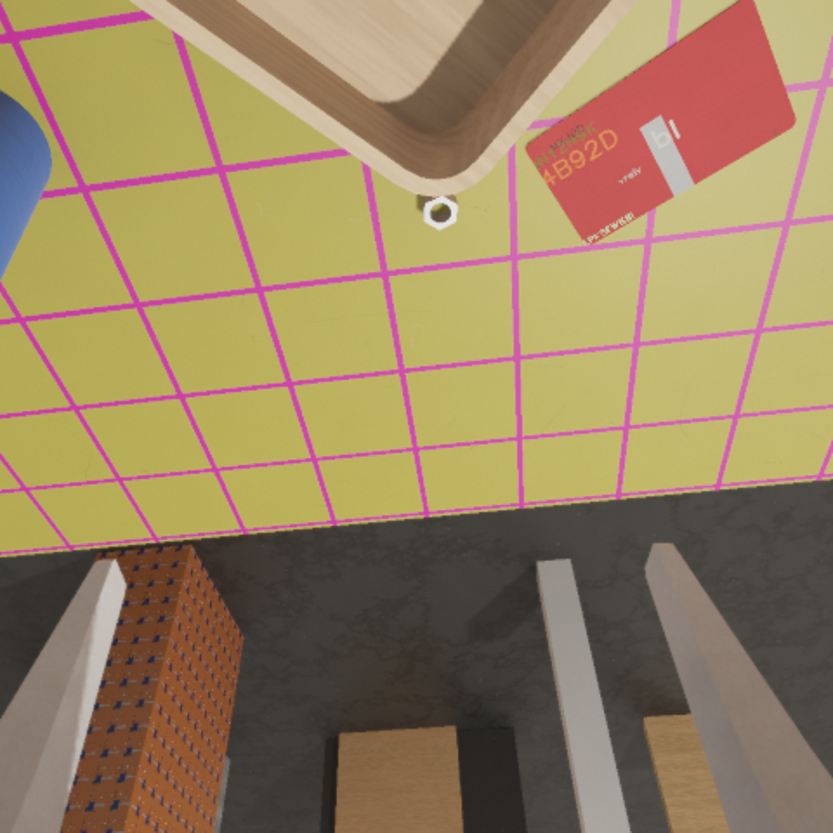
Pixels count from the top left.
Q1. How far away from the viewer does the card sit? I need it in centimeters.
A1. 26.7 cm.

Q2. Tell me how much farther the gripper must advance to line up with the nut. I need it in centimeters.
A2. 20.2 cm.

Q3. Fingertips: closer than 13 cm to the surface at (x=273, y=419)?
A3. Nope.

